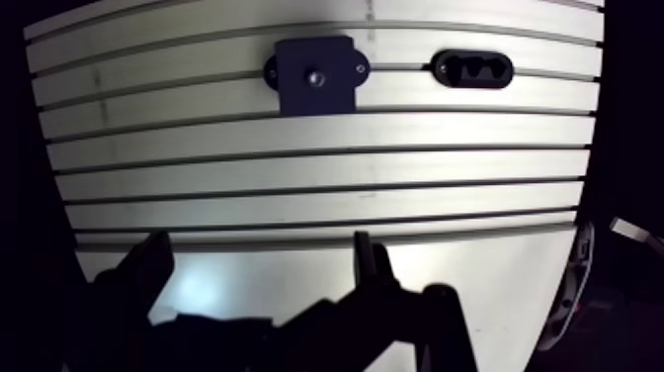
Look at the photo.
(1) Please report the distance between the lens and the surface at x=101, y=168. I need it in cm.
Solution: approx. 46.3 cm
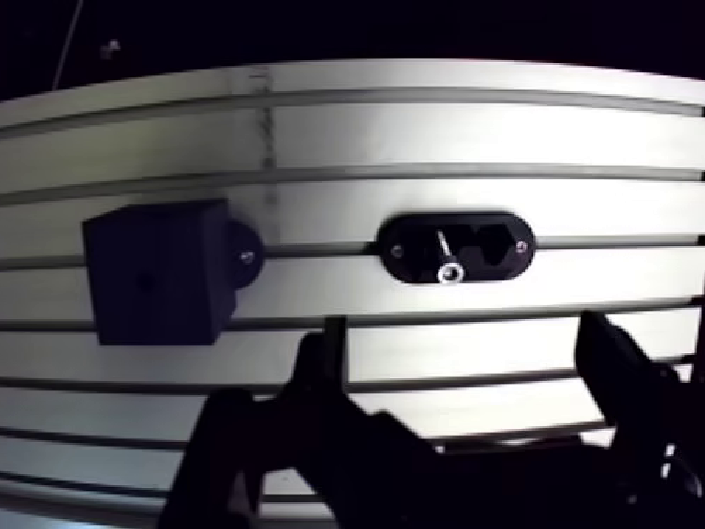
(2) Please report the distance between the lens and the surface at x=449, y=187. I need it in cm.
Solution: approx. 34.6 cm
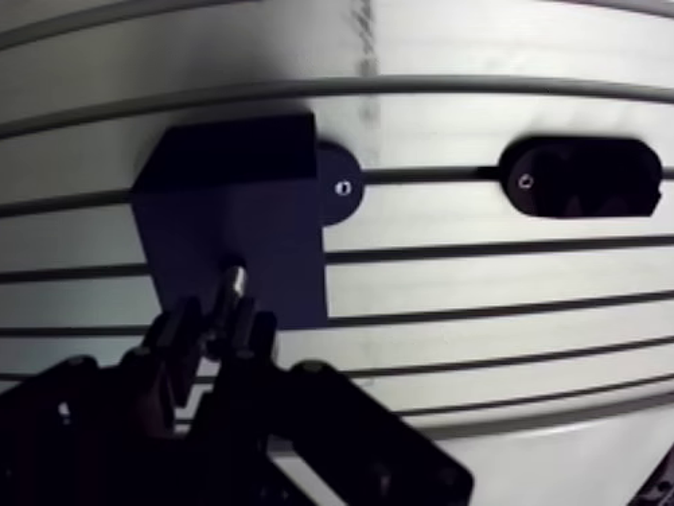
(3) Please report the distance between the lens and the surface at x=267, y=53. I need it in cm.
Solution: approx. 22.5 cm
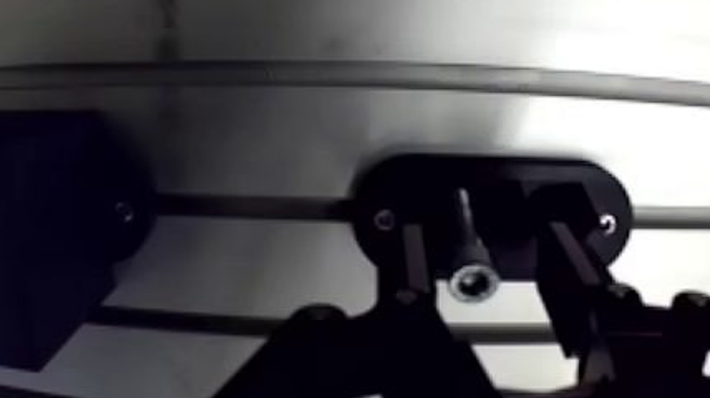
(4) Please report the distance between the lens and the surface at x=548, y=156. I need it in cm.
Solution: approx. 22.6 cm
